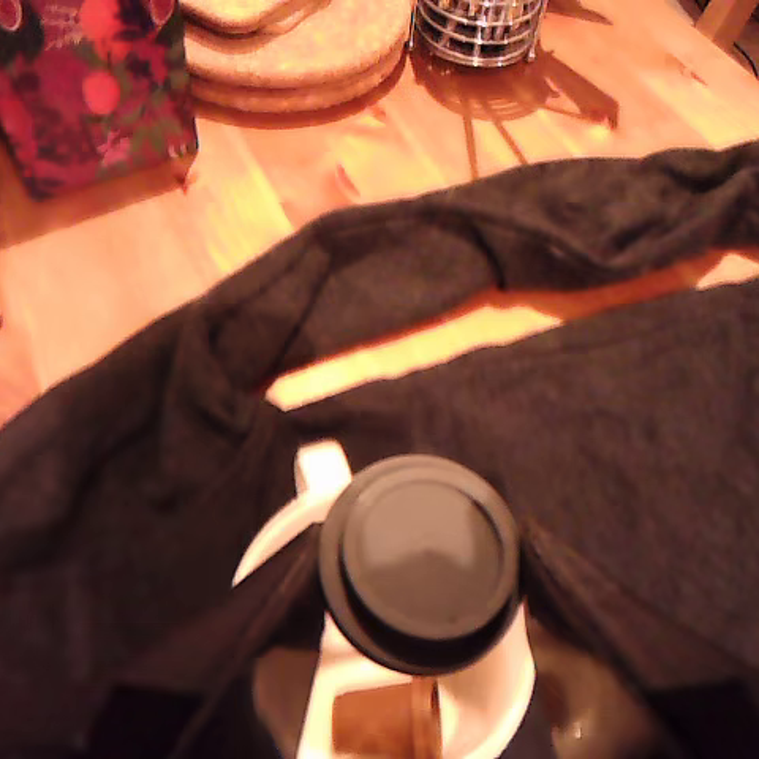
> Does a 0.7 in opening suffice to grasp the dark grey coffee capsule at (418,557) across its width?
no
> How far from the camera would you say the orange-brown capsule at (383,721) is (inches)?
8.8 in from the camera.
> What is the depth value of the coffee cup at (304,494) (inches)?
Roughly 8.7 in from the viewpoint.
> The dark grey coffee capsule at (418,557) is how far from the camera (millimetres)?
I'd estimate 109 mm.
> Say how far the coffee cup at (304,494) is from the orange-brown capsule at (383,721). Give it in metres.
Approximately 0.076 m.
